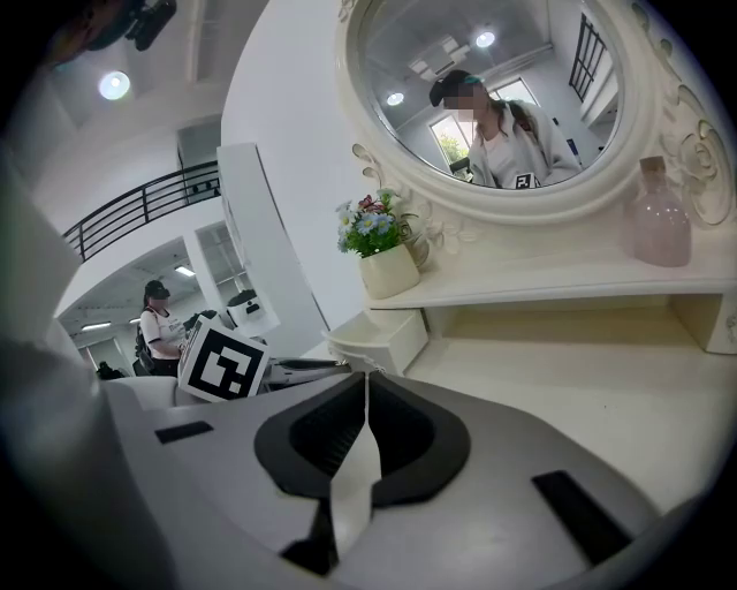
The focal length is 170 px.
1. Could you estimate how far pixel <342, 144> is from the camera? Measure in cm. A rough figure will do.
~37 centimeters
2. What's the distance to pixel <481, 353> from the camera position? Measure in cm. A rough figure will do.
~21 centimeters
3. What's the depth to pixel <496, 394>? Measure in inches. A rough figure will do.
~6 inches
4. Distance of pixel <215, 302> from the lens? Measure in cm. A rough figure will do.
~219 centimeters
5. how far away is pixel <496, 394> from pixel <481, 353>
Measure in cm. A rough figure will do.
~7 centimeters
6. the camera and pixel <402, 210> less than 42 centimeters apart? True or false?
True
